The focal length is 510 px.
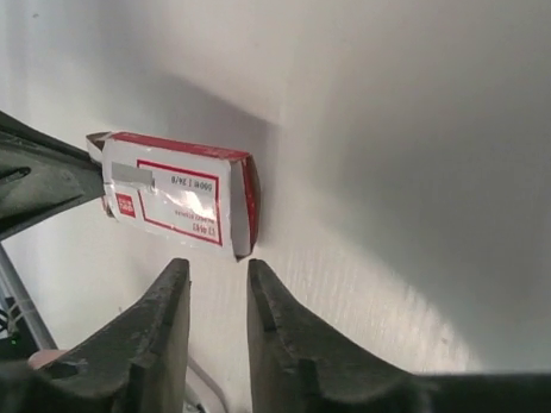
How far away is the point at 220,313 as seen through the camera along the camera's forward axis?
0.720ft

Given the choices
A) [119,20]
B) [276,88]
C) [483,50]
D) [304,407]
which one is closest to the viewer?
[304,407]

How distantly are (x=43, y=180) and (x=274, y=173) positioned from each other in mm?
110

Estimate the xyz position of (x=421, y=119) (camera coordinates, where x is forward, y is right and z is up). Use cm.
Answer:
(13.0, 3.6, 2.1)

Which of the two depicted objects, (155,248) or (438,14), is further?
(155,248)

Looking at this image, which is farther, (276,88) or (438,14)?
(276,88)

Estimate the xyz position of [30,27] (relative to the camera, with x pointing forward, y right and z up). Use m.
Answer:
(0.403, -0.202, 0.148)

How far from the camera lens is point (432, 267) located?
0.134m

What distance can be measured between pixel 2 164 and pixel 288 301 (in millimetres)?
166

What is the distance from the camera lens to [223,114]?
199 millimetres

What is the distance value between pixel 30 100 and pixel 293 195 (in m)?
0.356

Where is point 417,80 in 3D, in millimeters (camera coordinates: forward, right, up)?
(130, 34, 31)

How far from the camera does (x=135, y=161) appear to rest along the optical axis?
196mm

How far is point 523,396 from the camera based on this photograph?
0.035m

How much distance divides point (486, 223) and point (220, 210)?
0.088m

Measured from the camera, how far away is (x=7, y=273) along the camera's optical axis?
660 mm

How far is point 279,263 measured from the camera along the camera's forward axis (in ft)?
0.600

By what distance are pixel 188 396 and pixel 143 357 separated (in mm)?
177

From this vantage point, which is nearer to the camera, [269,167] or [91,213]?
[269,167]

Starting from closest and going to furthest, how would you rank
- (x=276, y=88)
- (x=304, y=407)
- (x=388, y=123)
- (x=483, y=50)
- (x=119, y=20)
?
(x=304, y=407) < (x=483, y=50) < (x=388, y=123) < (x=276, y=88) < (x=119, y=20)

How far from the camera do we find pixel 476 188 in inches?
4.79

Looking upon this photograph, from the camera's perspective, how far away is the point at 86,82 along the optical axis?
1.040 feet

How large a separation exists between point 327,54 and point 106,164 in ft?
0.342
